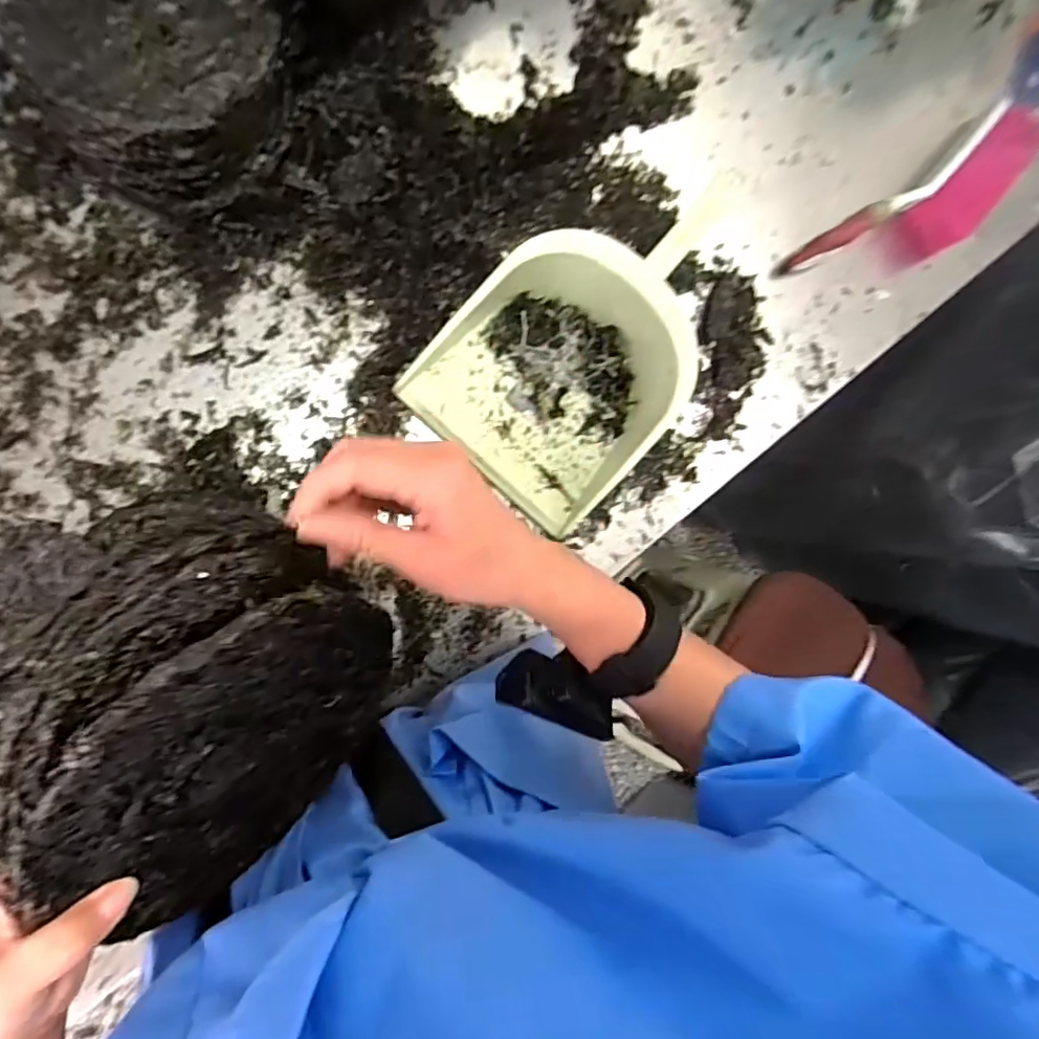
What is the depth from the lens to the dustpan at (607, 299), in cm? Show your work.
Edge pixels: (734, 174), (473, 460)
Actual size across the view ≈ 36.5 cm
Size in the image = sqrt((734 - 473)^2 + (460 - 174)^2) = 387 px
Focal length ≈ 630 px
Depth = focal length * actual size / size in the image = 630 * 36.5 / 387 = 59.4 cm
